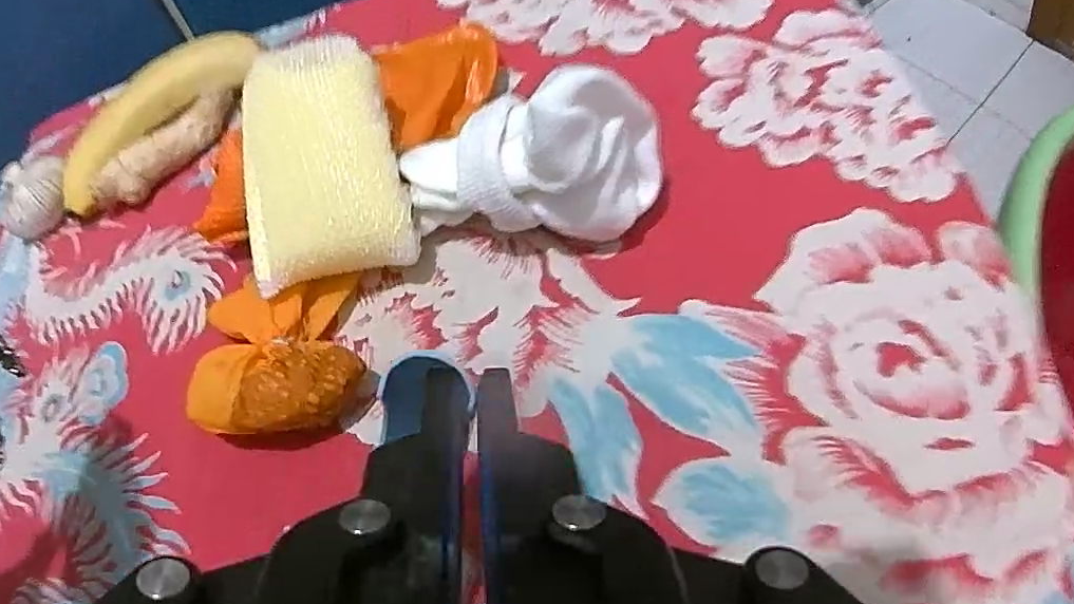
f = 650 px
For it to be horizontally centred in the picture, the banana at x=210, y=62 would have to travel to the right.
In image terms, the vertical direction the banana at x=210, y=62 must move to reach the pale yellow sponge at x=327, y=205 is down.
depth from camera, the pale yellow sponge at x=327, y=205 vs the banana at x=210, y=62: closer
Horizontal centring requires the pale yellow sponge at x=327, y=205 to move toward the right.
